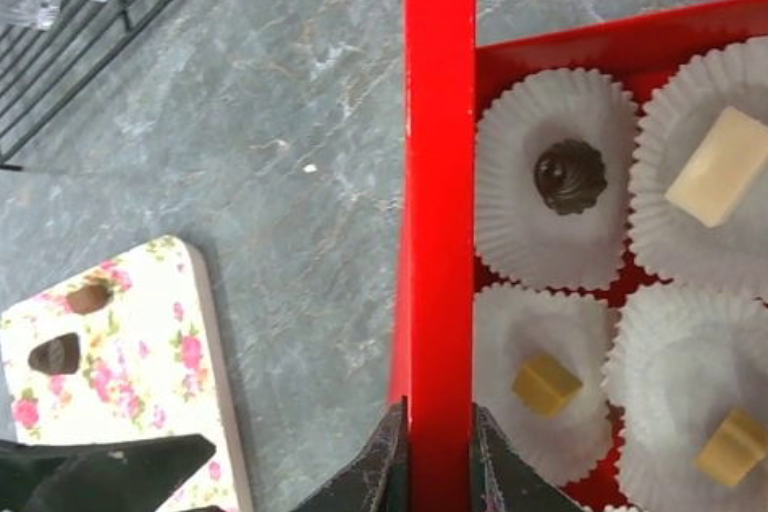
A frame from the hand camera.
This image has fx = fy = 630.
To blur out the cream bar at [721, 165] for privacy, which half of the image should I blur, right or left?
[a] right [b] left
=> [a] right
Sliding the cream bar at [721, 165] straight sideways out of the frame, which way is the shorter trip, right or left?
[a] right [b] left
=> [a] right
